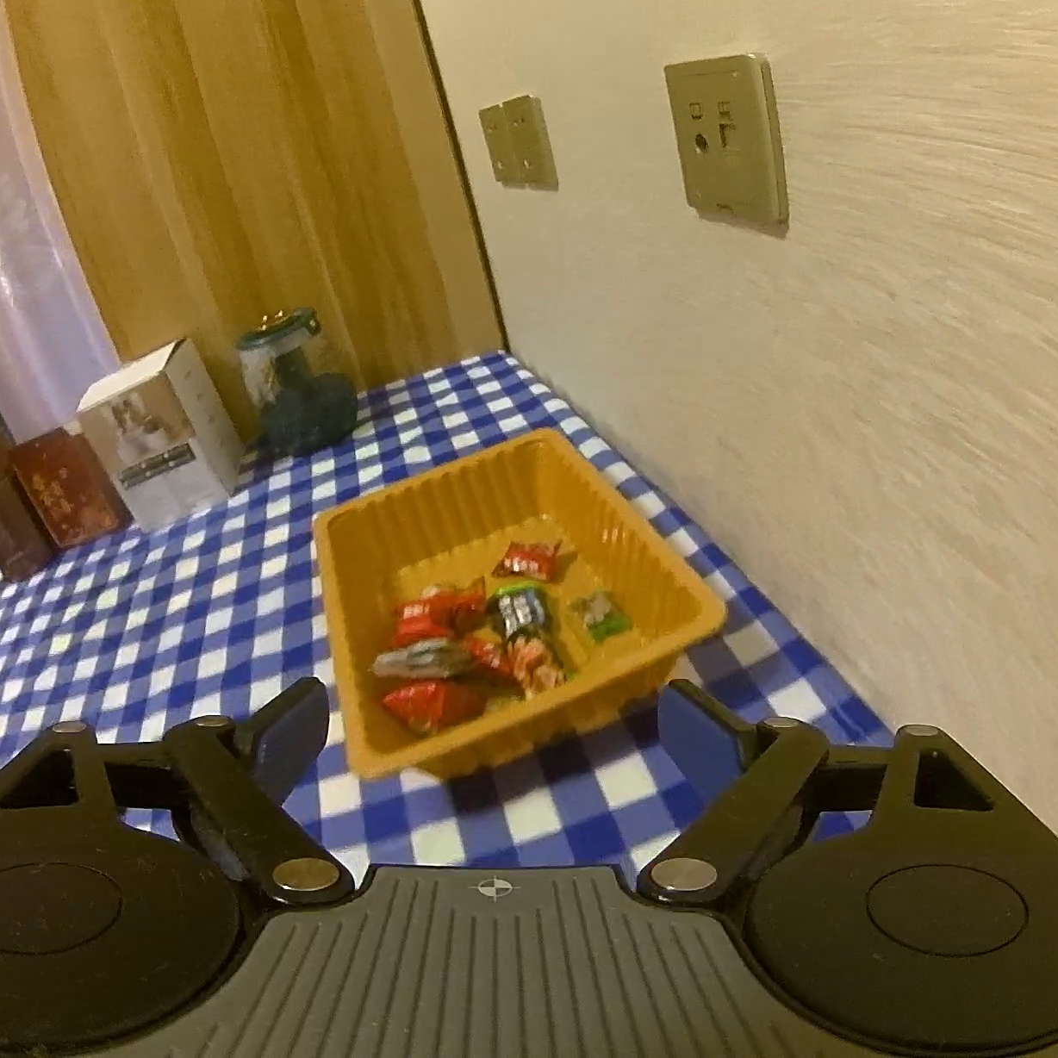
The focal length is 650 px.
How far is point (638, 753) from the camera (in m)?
0.349
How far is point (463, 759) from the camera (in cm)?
34.7
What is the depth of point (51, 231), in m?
1.248
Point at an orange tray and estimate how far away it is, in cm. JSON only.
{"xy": [440, 526], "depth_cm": 53.8}
